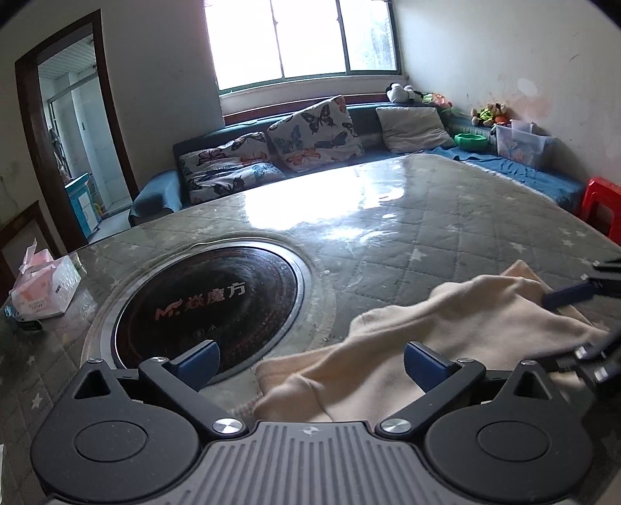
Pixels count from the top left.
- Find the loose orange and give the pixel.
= Loose orange not visible.
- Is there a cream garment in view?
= Yes.
